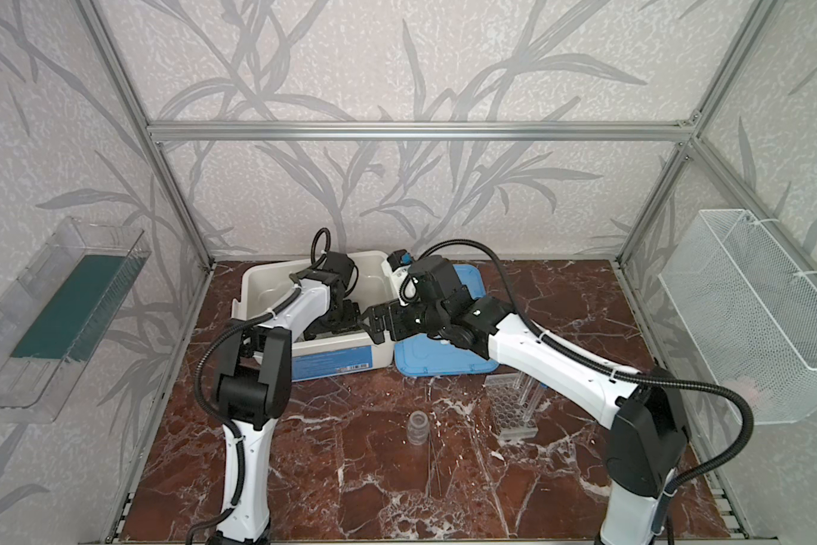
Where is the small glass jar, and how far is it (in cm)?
(418, 428), 84.8 cm
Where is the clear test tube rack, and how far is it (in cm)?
(515, 400), 93.8 cm
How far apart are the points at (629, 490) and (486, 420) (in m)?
0.433
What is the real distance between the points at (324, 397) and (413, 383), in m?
0.200
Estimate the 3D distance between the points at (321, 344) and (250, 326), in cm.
25.6
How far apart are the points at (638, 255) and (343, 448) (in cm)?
95.5
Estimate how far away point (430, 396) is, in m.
0.970
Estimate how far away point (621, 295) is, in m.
1.162
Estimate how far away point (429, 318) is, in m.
0.691
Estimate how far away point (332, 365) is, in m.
0.946
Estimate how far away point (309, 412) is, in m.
0.948
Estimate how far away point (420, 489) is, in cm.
84.5
